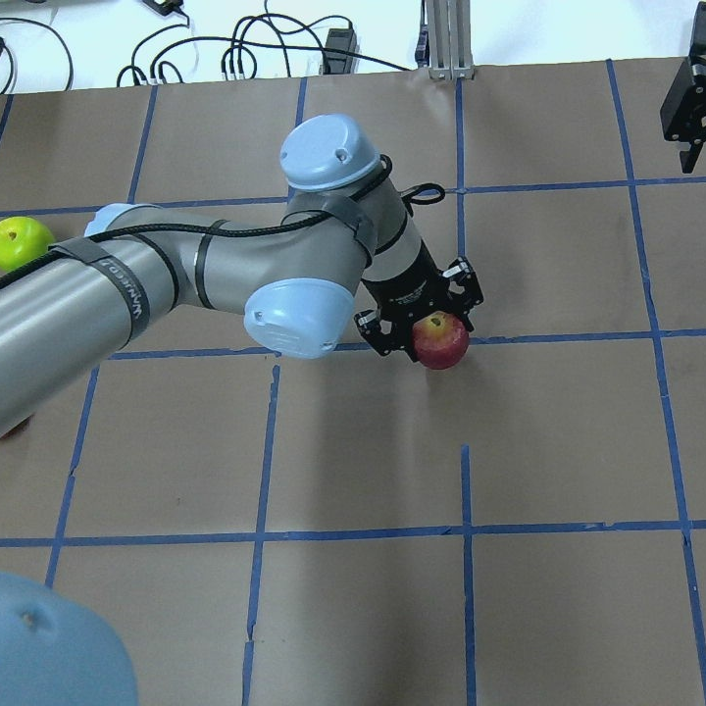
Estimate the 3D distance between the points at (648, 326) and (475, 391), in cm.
23.9
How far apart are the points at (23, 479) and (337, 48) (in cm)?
83.9
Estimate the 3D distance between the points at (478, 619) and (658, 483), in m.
0.26
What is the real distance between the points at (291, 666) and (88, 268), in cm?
48.9
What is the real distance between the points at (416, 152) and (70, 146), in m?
0.54
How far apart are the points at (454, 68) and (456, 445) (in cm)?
58.9
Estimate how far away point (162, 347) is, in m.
0.90
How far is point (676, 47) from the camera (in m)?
1.17
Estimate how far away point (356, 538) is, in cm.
78.7
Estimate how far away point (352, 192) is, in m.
0.55
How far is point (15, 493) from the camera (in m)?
0.83
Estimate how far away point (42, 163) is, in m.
1.04
